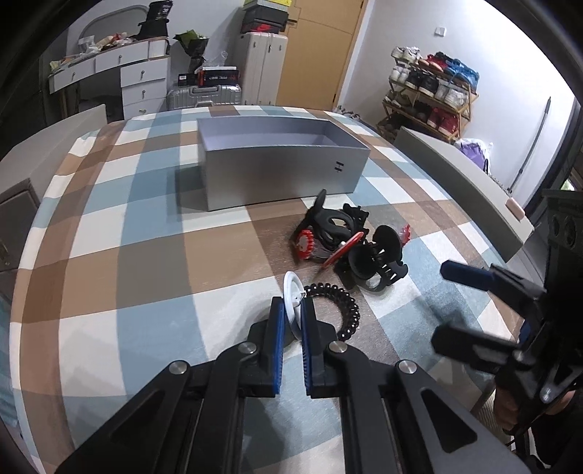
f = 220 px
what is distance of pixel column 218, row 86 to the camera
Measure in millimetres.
Approximately 1039 mm.
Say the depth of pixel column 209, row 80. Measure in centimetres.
Maybe 99.6 cm.
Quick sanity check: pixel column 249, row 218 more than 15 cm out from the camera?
yes
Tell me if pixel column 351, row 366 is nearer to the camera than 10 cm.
yes
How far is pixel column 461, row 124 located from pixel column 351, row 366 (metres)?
Roughly 1.668 m in a straight line.
